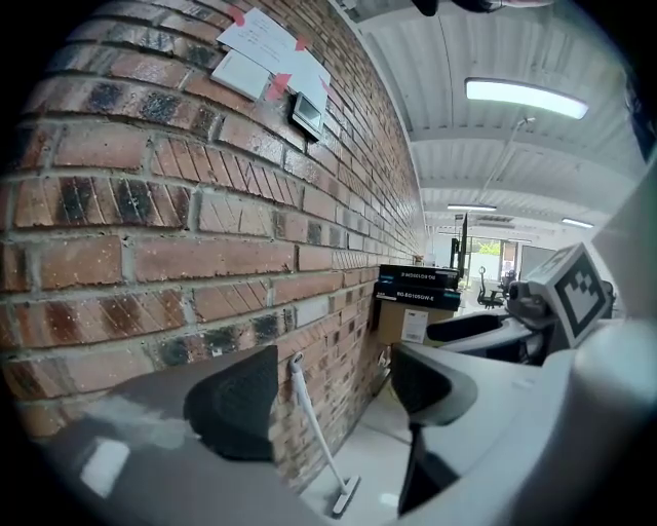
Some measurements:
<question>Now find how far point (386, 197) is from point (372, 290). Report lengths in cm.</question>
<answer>48.2 centimetres</answer>
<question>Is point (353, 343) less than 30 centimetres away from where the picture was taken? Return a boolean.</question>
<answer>false</answer>
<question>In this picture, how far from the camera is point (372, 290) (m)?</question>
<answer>0.676 metres</answer>
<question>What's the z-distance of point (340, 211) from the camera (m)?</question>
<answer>0.402 metres</answer>
